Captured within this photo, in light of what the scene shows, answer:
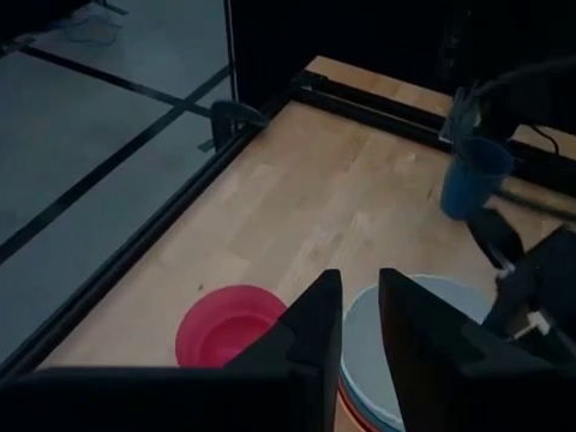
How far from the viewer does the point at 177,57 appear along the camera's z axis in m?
2.488

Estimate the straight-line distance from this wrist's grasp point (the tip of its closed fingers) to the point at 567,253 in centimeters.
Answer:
22.7

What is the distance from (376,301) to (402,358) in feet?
0.925

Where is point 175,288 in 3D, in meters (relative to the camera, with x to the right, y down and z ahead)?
(-0.133, 0.087, 0.477)

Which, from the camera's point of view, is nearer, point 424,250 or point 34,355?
point 34,355

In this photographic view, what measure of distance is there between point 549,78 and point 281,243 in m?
0.448

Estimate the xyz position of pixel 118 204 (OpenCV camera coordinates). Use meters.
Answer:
(-0.695, -0.047, 1.663)

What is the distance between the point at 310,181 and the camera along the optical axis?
23.73 inches

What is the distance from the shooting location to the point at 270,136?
67.0 cm

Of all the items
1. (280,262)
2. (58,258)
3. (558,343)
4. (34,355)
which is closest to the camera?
(558,343)

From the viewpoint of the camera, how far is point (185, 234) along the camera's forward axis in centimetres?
53.0

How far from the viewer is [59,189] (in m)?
1.721

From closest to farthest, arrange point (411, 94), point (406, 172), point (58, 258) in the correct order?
point (406, 172) < point (411, 94) < point (58, 258)

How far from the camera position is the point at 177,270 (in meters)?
0.493

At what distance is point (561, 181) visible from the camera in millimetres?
601

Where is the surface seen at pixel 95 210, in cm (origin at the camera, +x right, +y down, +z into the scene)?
(-77.6, -2.1, 164.2)

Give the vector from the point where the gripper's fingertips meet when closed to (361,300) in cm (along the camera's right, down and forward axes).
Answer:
(4.7, 5.6, 23.9)

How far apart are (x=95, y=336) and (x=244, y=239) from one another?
0.661ft

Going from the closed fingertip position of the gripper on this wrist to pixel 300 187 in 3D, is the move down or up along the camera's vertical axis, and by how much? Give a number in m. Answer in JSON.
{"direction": "up", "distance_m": 0.063}

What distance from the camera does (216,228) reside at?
1.764 ft

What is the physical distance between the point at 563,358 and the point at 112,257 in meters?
0.464

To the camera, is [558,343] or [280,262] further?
[280,262]

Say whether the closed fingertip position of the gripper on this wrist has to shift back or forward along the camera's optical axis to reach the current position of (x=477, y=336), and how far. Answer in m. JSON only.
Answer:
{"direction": "back", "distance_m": 0.044}

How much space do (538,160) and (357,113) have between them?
0.327 meters

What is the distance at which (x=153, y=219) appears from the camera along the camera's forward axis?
52.2 centimetres

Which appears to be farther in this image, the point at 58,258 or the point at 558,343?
the point at 58,258

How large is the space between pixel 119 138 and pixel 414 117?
163.6 cm
